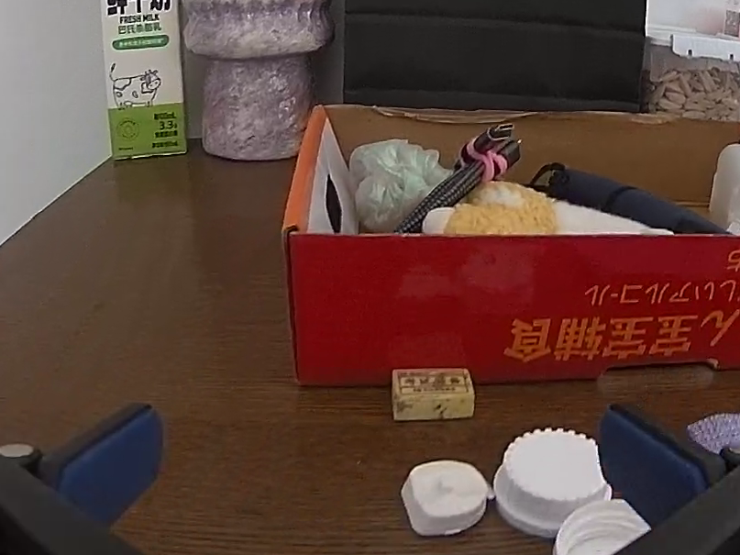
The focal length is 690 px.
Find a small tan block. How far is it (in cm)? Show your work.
Pixel: (434, 393)
Opposite edges: (390, 395), (474, 394)
Apparent size = √((474 − 390)² + (395 − 394)²) = 84 px
True size ≈ 3.3 cm
Depth = focal length × true size / apparent size = 690 × 3.3 / 84 = 27.1 cm
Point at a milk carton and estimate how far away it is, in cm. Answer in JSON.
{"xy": [142, 33], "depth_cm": 56.3}
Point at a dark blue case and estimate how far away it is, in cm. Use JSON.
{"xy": [626, 203], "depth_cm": 36.5}
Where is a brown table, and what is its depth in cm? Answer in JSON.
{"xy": [94, 285], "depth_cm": 36.9}
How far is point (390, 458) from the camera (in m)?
0.24
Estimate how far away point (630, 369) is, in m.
0.29
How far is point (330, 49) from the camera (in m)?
0.60
